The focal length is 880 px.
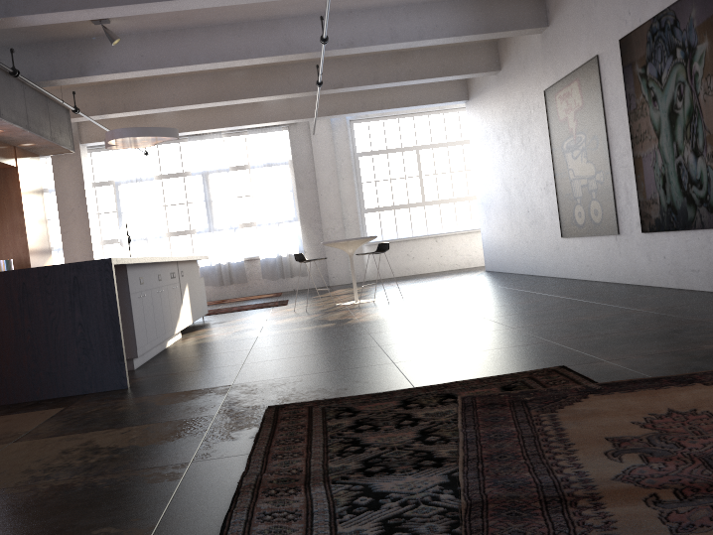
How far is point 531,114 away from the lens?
13.3 meters

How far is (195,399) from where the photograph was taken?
216 inches

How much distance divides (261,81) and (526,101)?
4.36 metres

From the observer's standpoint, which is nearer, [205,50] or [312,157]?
[205,50]

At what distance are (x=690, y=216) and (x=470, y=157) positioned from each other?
12588 mm

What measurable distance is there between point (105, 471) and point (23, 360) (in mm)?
2972

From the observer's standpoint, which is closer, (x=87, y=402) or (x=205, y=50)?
(x=87, y=402)

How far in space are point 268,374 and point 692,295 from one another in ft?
13.5

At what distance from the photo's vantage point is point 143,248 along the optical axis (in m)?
19.9

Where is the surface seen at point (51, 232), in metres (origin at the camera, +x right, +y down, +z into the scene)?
(-6.90, -0.79, 19.98)

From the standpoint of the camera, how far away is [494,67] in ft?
48.5

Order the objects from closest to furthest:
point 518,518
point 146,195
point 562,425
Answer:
point 518,518 → point 562,425 → point 146,195

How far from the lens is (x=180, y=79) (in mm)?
14456

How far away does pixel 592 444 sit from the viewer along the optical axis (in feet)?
10.1

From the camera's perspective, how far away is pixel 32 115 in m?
11.0

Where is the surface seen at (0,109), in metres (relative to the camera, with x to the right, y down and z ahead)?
(-3.96, -1.76, 9.81)

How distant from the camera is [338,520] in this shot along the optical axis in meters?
2.62

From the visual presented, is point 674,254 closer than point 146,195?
Yes

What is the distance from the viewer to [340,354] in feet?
22.5

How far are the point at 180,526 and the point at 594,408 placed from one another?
5.78 ft

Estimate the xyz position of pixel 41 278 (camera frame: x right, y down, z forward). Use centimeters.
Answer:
(-228, 8, 641)

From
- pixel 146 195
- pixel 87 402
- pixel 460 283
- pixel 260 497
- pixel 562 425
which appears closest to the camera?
pixel 260 497

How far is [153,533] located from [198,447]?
1.23 meters
